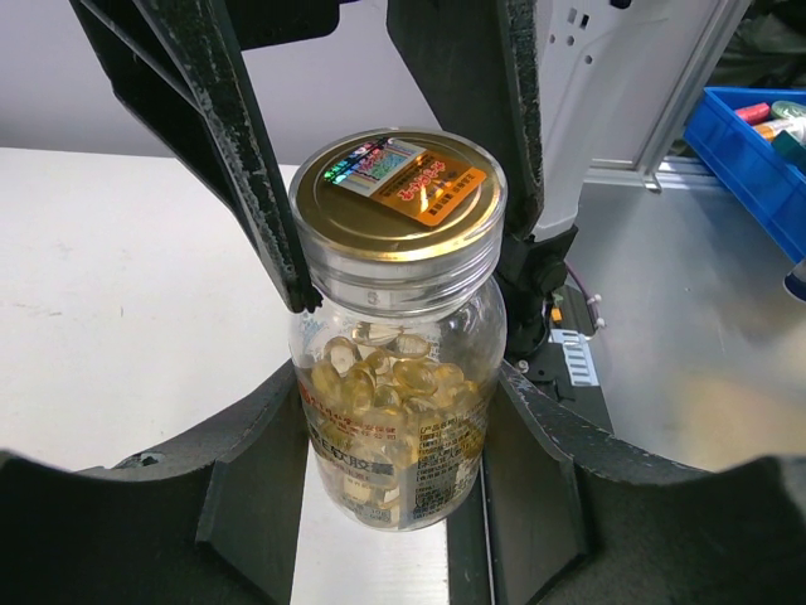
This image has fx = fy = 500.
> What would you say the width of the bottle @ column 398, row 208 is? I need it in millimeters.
48mm.
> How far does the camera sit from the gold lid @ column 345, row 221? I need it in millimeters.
85mm.
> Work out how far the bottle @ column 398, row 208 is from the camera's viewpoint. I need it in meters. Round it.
0.09m.
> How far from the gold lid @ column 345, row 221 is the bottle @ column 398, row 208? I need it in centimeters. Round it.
1cm.
